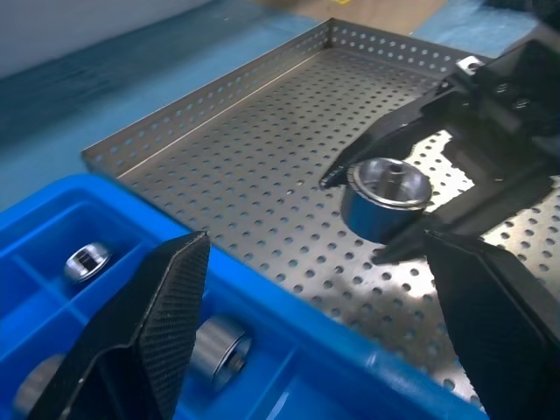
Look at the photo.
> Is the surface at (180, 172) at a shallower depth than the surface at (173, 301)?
No.
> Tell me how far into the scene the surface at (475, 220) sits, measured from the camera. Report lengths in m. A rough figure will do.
Approximately 0.14 m.
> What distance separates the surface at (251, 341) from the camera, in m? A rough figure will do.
Approximately 0.19 m.
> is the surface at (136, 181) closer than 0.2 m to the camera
No.
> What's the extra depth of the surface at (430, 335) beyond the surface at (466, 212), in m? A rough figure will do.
Approximately 0.08 m.
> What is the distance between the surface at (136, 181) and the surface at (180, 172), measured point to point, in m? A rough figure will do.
Approximately 0.04 m.
